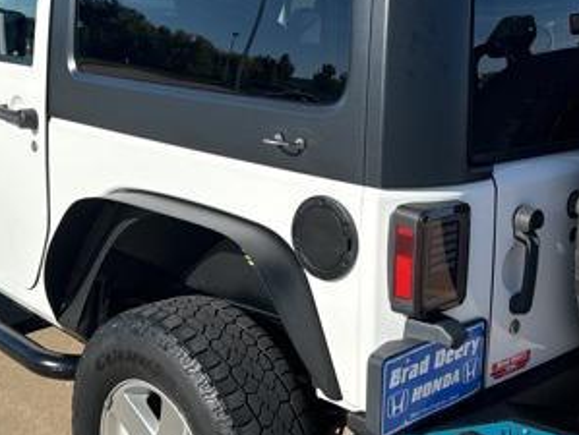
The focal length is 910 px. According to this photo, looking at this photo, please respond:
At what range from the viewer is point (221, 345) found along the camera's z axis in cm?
233

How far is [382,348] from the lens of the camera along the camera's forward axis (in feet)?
6.79

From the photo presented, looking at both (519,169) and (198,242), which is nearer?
(519,169)

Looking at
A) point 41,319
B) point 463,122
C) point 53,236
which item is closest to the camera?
point 463,122

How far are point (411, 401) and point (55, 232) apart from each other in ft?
4.75

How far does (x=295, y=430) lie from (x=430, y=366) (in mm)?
395

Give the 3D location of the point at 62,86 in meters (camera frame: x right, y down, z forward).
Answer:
(-0.72, -0.42, 2.95)

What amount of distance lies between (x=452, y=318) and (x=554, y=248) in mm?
394

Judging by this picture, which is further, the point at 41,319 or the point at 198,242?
the point at 41,319

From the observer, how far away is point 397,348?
2067 millimetres

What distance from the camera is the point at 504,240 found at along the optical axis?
221 cm

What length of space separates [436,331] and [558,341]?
587 mm

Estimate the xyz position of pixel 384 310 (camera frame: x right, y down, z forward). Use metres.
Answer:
(0.22, 0.21, 2.08)

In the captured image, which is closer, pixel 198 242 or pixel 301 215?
pixel 301 215

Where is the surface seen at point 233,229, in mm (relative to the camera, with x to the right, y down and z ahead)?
(-140, 29, 2322)

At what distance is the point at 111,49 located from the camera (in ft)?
9.26

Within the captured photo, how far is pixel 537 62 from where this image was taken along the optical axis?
2.29 m

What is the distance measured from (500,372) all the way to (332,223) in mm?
639

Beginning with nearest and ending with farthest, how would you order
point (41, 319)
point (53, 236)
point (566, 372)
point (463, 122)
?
point (463, 122) < point (566, 372) < point (53, 236) < point (41, 319)

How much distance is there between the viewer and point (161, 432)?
8.28 ft

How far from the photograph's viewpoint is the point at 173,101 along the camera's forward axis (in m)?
2.53

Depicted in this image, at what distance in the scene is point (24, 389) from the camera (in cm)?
404

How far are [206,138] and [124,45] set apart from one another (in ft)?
1.76
